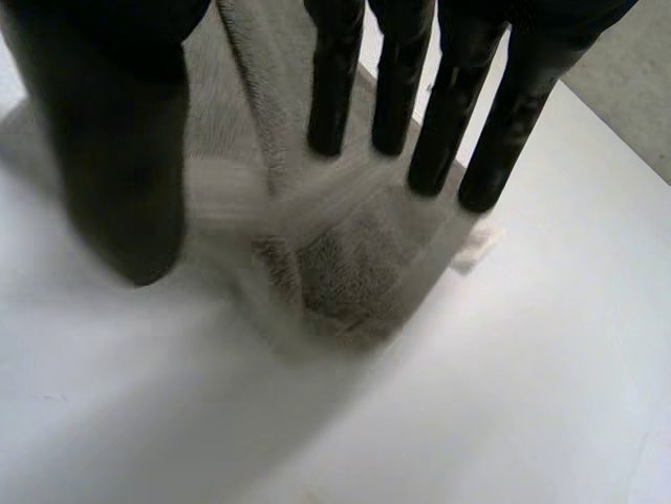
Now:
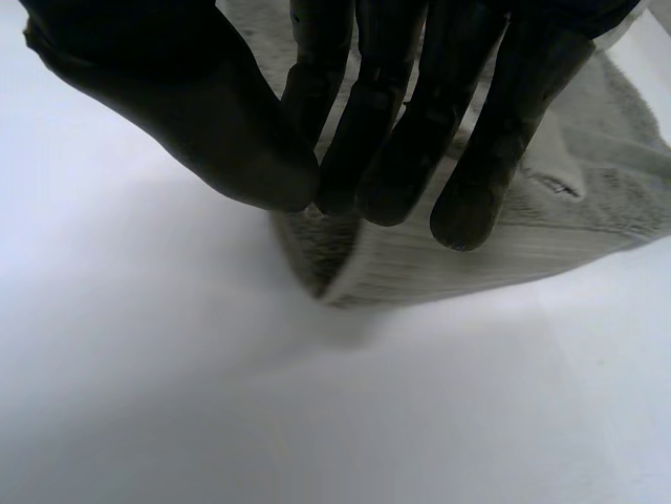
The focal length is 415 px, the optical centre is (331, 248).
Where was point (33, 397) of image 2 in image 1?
out of view
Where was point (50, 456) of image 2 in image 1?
out of view
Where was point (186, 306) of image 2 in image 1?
out of view
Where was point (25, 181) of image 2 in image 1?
out of view
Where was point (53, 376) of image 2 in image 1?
out of view
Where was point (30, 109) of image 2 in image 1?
out of view
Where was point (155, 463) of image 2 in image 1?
out of view
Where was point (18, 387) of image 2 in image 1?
out of view
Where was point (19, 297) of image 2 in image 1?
out of view
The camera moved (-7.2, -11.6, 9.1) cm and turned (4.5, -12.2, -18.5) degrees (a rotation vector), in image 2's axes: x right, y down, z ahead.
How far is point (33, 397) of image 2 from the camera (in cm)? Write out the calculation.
Same point in image 1: out of view, so can't triangulate
Depth by eye ≈ 11.7 cm
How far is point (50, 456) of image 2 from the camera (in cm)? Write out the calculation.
Same point in image 1: out of view, so can't triangulate
Depth by eye ≈ 11.3 cm
